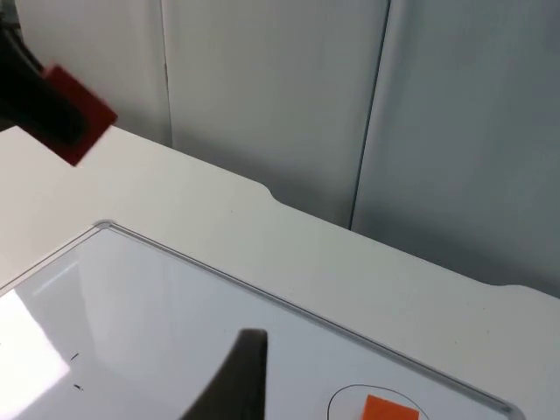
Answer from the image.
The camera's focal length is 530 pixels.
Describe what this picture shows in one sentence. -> A whiteboard-like panel with a grey rim lies on a pale surface in front of a grey panelled wall, with an orange-red block on it inside a drawn curve, a blurry red block held by something dark at the upper left, and a dark blurry shape at the bottom.
Roughly how far is the red cube @ (83,108) from the wall @ (280,105) in the actual scene? -> That's roughly 52.0 centimeters.
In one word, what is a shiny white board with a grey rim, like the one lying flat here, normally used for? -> Writing
What's the depth to the red cube @ (83,108)? -> Roughly 35.6 centimeters.
For this image, determine the depth of the wall @ (280,105). -> 84.6 centimeters from the camera.
